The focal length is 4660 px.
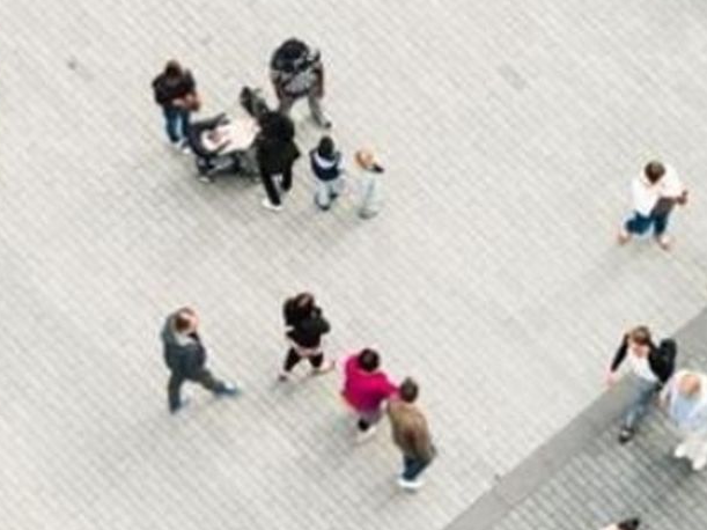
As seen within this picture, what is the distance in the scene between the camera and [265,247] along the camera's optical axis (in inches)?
1750

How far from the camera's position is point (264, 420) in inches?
1708

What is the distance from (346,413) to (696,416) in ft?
11.0

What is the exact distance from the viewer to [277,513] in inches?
1687

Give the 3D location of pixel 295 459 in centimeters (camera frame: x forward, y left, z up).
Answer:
(4315, 54, -181)

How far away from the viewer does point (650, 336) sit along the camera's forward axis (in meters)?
43.5

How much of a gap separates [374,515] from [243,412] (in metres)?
1.62

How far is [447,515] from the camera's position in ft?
141

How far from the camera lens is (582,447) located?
1704 inches

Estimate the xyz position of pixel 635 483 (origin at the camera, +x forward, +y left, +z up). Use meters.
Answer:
(43.08, -2.61, -2.02)

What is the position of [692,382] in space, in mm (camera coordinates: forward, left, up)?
(42217, -3075, -1065)

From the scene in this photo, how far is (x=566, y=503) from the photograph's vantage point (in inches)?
1689

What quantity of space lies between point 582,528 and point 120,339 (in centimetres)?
472

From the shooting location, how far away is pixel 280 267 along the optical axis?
4434cm

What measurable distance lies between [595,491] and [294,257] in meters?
3.79

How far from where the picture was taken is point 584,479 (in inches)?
1697
